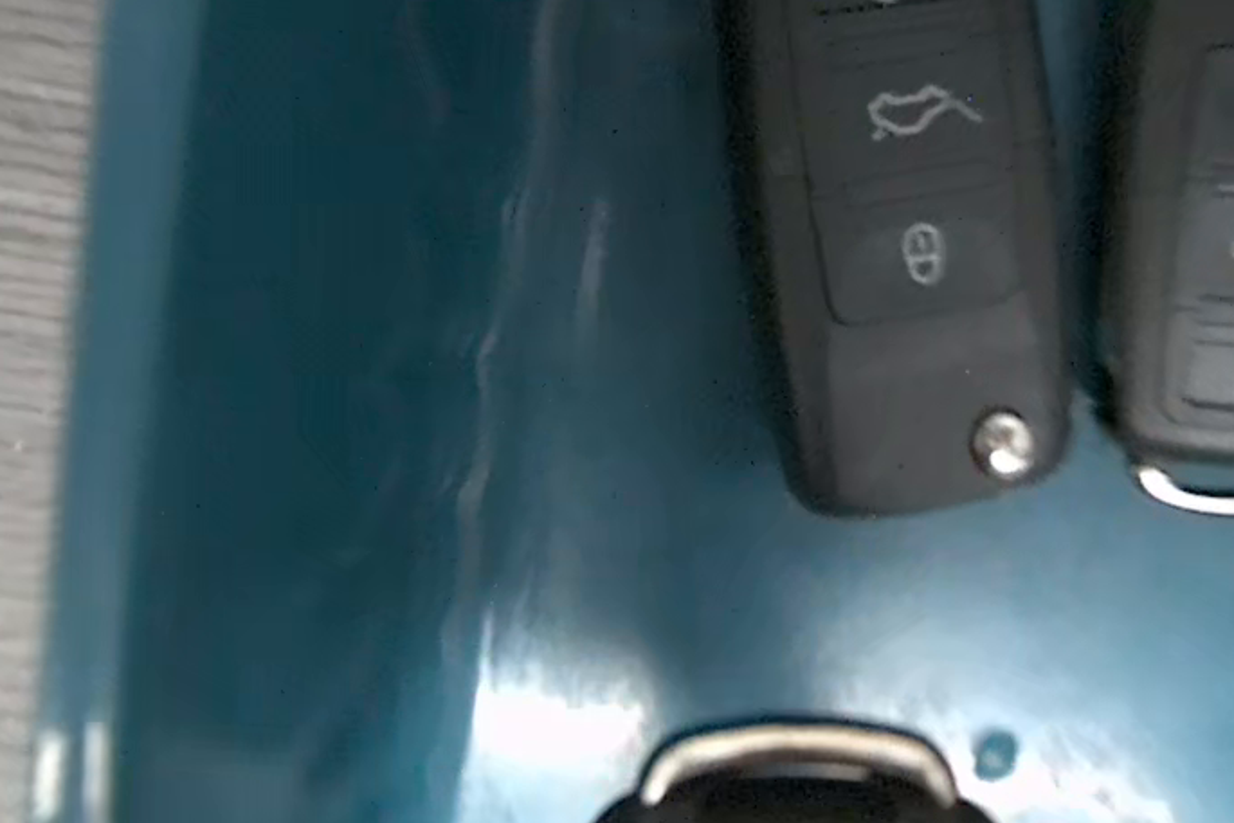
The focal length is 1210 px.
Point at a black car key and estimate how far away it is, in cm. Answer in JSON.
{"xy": [890, 125], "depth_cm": 11.4}
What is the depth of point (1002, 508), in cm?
13.9
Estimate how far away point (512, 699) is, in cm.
13.8
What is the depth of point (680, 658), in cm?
14.0
